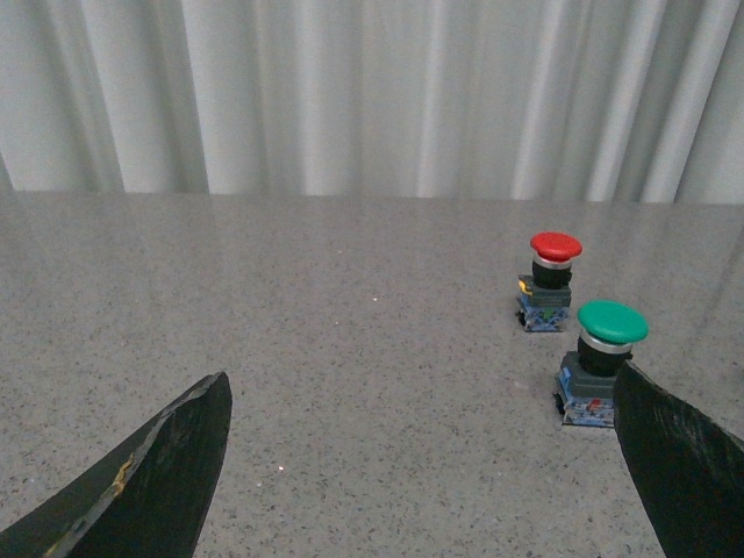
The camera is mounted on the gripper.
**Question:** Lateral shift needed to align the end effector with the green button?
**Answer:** right by 0.127 m

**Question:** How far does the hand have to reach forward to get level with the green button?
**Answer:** 0.137 m

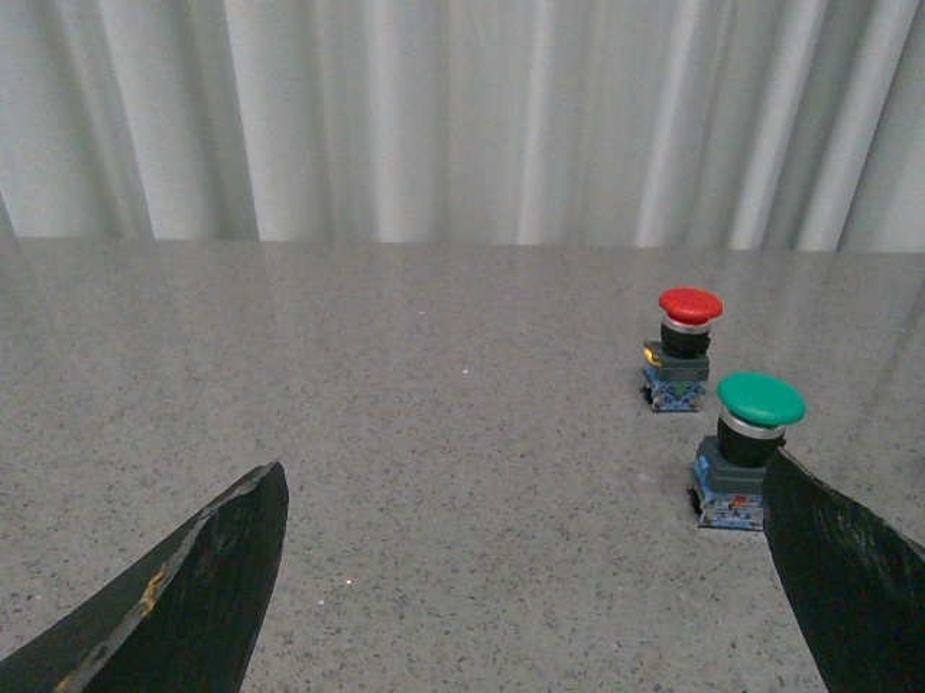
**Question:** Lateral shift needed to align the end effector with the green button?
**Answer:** right by 0.126 m

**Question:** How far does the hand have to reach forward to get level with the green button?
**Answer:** 0.139 m

